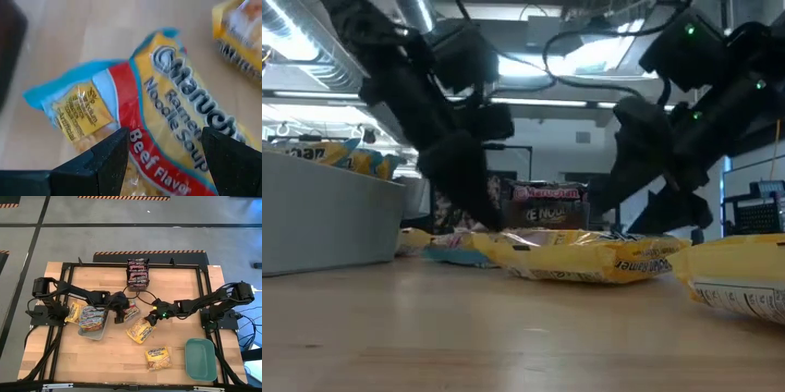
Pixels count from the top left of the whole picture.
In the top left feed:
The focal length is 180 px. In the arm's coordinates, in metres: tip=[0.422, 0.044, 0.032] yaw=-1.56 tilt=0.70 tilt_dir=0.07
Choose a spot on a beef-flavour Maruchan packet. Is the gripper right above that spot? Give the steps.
Beef-flavour Maruchan packet: pixel (158, 106)
Where the gripper would land: (165, 133)
Gap right in the image ≈ -0.004 m
Gap up in the image ≈ 0.016 m
Image right, in the arm's axes = (cos(yaw), sin(yaw)) = (cos(-1.56), sin(-1.56)) = (0.011, -1.000)
Image up, in the arm's axes = (-sin(yaw), cos(yaw)) = (1.000, 0.011)
Move = gap right × image right + gap up × image up = -0.004 × (0.011, -1.000) + 0.016 × (1.000, 0.011) = (0.016, 0.004) m
Goal = tip + move = (0.422, 0.044) + (0.016, 0.004) = (0.438, 0.048) m
Distance to move = √(0.016² + 0.004²) = 0.016 m
Lined up (within 0.02 m)? 0.016 < 0.02, so yes
